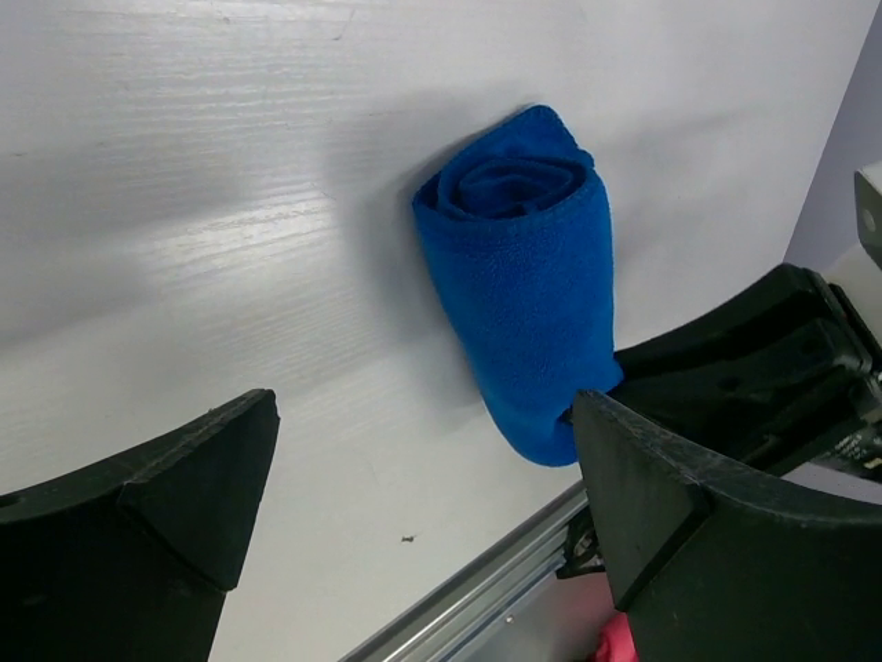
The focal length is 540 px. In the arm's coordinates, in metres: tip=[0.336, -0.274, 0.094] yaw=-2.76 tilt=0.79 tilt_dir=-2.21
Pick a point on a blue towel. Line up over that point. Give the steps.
Blue towel: pixel (513, 217)
Going straight down, the gripper lands at: (289, 304)
Gap right in the image ≈ 0.077 m
Gap up in the image ≈ 0.026 m
Image right, in the arm's axes = (cos(yaw), sin(yaw)) = (cos(-2.76), sin(-2.76)) = (-0.928, -0.372)
Image up, in the arm's axes = (-sin(yaw), cos(yaw)) = (0.372, -0.928)
Move = gap right · image right + gap up · image up = 0.077 · (-0.928, -0.372) + 0.026 · (0.372, -0.928) = (-0.062, -0.053) m
Target = tip + move = (0.336, -0.274) + (-0.062, -0.053) = (0.274, -0.327) m
Length of the move = √((-0.062)² + (-0.053)²) = 0.082 m
Lined up to begin with (within 0.02 m)? 0.082 ≥ 0.02, so no
